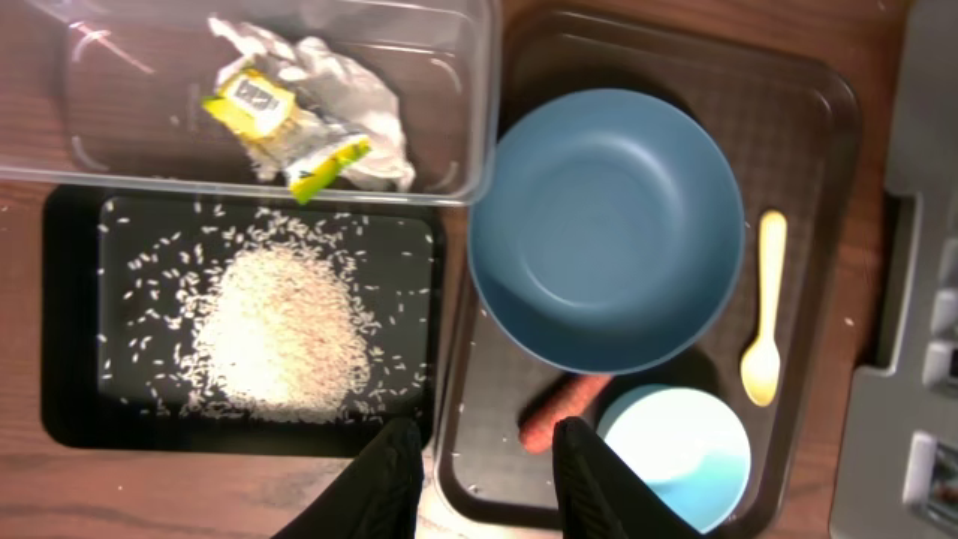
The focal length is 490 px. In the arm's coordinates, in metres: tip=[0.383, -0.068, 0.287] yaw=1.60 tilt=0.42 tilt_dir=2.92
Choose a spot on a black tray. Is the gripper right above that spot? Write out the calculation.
Black tray: at (74, 324)
Spot straight below the gripper: (441, 292)
Gap right in the picture ≈ -0.267 m
Gap up in the picture ≈ -0.021 m
Picture right, in the arm's axes = (cos(yaw), sin(yaw)) = (cos(1.60), sin(1.60)) = (-0.029, 1.000)
Picture up, in the arm's axes = (-sin(yaw), cos(yaw)) = (-1.000, -0.029)
Move = gap right × picture right + gap up × picture up = -0.267 × (-0.029, 1.000) + (-0.021) × (-1.000, -0.029) = (0.029, -0.266) m
Goal = tip + move = (0.383, -0.068) + (0.029, -0.266) = (0.412, -0.334) m
Distance to move = √(0.029² + (-0.266)²) = 0.268 m
Lined up (within 0.02 m)? 0.268 ≥ 0.02, so no
